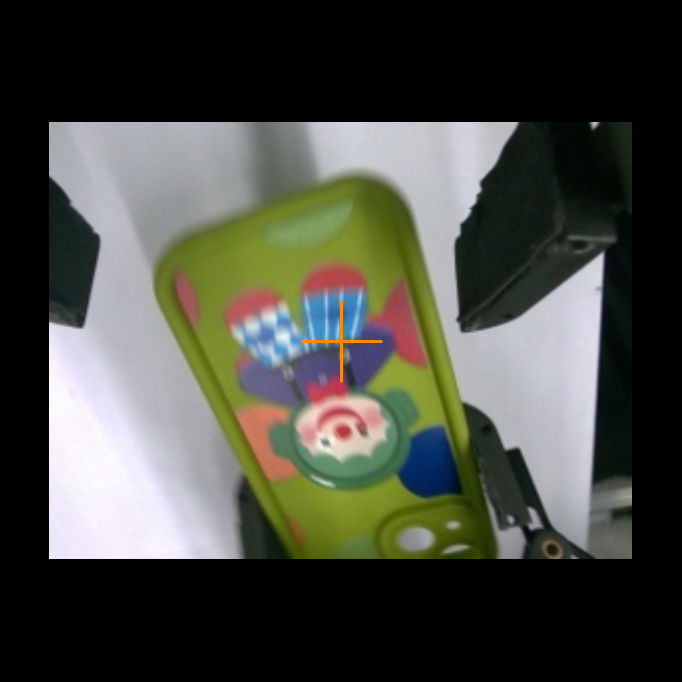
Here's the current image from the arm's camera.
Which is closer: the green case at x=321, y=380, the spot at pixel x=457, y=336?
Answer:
the green case at x=321, y=380
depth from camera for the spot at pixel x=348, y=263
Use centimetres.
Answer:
about 11.3cm
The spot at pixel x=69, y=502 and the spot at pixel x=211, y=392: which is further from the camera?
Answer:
the spot at pixel x=69, y=502
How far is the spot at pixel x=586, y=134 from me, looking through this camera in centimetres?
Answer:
about 6.3cm
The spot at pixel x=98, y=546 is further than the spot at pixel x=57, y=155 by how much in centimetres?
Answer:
about 8.2cm
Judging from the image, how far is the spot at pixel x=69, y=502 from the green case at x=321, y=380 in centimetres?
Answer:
about 19.6cm
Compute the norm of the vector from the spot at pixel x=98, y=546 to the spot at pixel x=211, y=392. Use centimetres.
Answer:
about 19.1cm
